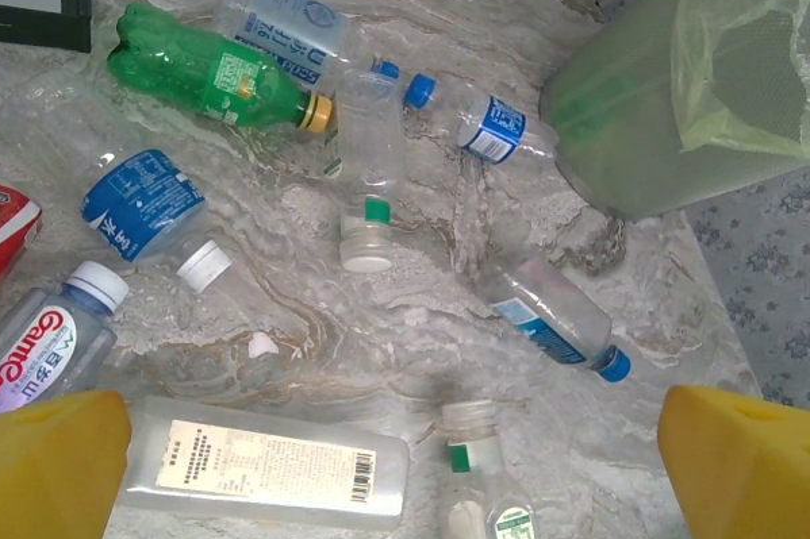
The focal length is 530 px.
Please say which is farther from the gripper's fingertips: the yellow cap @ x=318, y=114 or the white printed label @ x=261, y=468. The yellow cap
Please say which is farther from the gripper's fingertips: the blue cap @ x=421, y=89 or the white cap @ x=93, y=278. The blue cap
